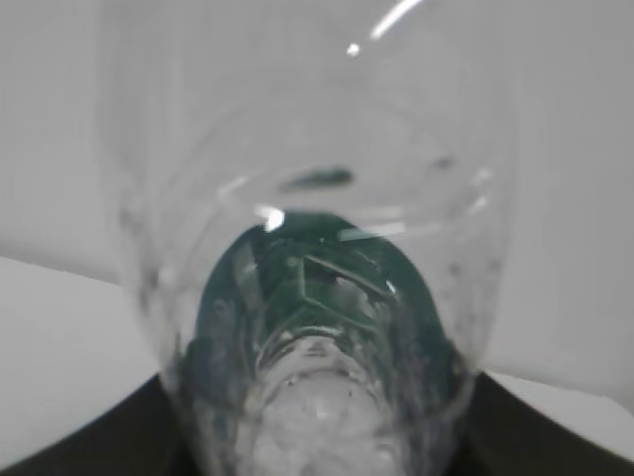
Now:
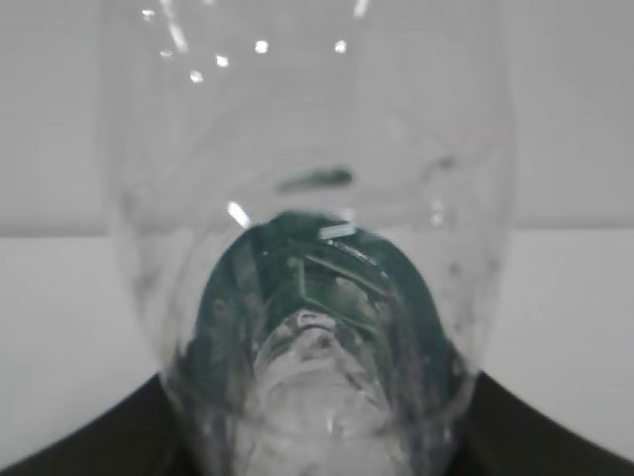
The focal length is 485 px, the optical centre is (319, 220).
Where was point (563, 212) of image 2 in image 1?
[500, 352]
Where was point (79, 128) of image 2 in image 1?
[81, 164]
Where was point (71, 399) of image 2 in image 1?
[9, 436]
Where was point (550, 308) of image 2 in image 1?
hidden
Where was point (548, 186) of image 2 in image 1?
[492, 327]
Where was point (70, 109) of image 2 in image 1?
[79, 145]
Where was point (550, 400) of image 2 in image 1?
out of view
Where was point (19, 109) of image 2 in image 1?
[29, 131]
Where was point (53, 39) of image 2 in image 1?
[85, 82]
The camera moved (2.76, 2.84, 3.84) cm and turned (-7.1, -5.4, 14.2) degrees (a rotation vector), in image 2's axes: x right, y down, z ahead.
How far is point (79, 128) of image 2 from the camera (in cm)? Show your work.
Match in image 1: (81, 164)
Lens distortion: small
Corrected for the turn = (81, 164) rotated by (7.1, 5.4, -14.2) degrees = (119, 160)
Parallax in x = 119 - 79 = 40 px
Pixels from centre = 119 - 319 = -200 px
Depth = (focal length * move right - pixels from centre * move ahead) / parallax = (485 * 2.76 - (-200) * 3.84) / 40 = (1338.6 - (-768)) / 40 = 2106.6 / 40 = 52.7 cm
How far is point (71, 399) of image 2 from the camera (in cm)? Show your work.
Match in image 1: (9, 436)
Lens distortion: small
Corrected for the turn = (9, 436) rotated by (7.1, 5.4, -14.2) degrees = (131, 416)
Parallax in x = 131 - 71 = 60 px
Pixels from centre = 131 - 319 = -188 px
Depth = (focal length * move right - pixels from centre * move ahead) / parallax = (485 * 2.76 - (-188) * 3.84) / 60 = (1338.6 - (-721.92)) / 60 = 2060.52 / 60 = 34.3 cm
